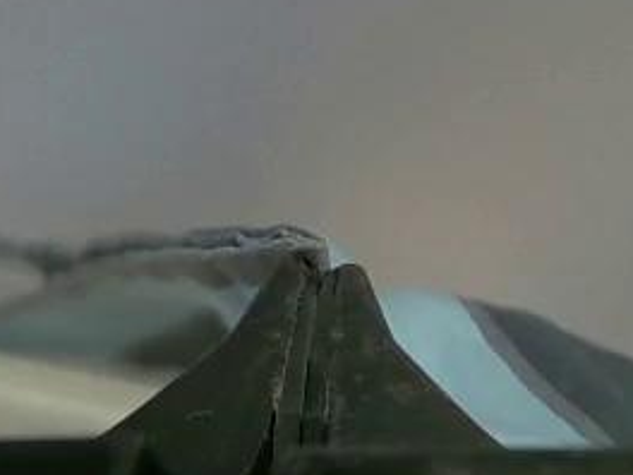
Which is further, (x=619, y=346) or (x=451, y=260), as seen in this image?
(x=619, y=346)

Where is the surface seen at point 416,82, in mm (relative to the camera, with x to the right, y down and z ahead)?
(57, -89, 532)

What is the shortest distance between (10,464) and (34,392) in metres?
0.657

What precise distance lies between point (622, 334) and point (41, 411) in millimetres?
458

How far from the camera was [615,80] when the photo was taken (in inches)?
21.92

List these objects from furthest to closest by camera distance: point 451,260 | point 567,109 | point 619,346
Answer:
point 619,346
point 451,260
point 567,109

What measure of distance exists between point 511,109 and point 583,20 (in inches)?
2.76

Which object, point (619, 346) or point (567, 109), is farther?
point (619, 346)

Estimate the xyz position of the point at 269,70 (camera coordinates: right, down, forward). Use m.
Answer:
(-0.025, -0.091, 0.507)

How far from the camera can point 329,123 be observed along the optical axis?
0.543 m

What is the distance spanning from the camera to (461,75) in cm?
53.3

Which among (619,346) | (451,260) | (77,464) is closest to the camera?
(77,464)

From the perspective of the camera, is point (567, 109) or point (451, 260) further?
point (451, 260)

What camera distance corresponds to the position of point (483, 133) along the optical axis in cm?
57.1

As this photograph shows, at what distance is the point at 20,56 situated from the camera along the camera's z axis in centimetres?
47.3

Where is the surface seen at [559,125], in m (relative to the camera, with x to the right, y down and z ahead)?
(0.153, -0.070, 0.577)

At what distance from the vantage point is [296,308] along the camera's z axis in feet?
0.397

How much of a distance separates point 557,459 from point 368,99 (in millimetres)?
509

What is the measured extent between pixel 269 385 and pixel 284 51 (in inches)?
16.58

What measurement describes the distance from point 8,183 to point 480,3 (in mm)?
281

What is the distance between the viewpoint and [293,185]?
1.893 feet

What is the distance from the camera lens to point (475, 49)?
0.520 m

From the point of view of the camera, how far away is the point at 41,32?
465 mm
